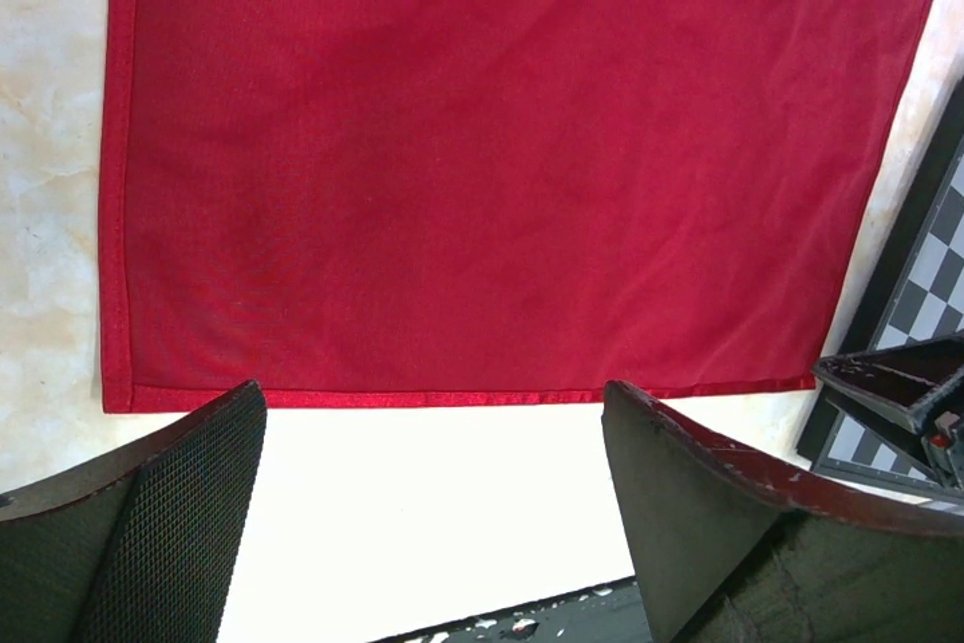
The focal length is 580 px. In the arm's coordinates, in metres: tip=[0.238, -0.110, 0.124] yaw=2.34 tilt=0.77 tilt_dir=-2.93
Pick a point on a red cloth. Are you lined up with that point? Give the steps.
Red cloth: pixel (461, 201)
Going straight down, the gripper lands at: (315, 312)
Offset right in the picture ≈ 0.069 m
Offset up in the picture ≈ 0.045 m
Picture right, in the arm's axes = (cos(yaw), sin(yaw)) = (cos(2.34), sin(2.34)) = (-0.696, 0.718)
Picture up, in the arm's axes = (-sin(yaw), cos(yaw)) = (-0.718, -0.696)
Move = offset right × picture right + offset up × picture up = 0.069 × (-0.696, 0.718) + 0.045 × (-0.718, -0.696) = (-0.080, 0.018) m
Target = tip + move = (0.238, -0.110) + (-0.080, 0.018) = (0.158, -0.092) m
Distance to move = √((-0.080)² + 0.018²) = 0.082 m
Lined up (within 0.02 m)? 0.082 ≥ 0.02, so no
